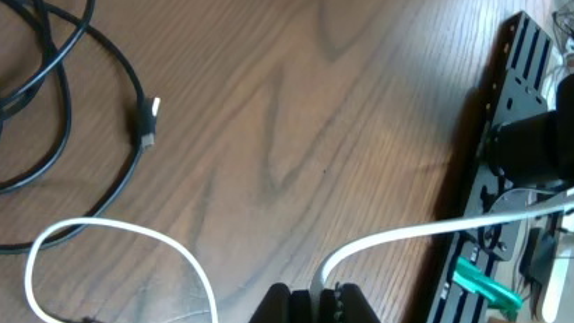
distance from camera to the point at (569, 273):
159.4 centimeters
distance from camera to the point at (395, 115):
42.3 centimeters
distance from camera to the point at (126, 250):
29.8 centimeters
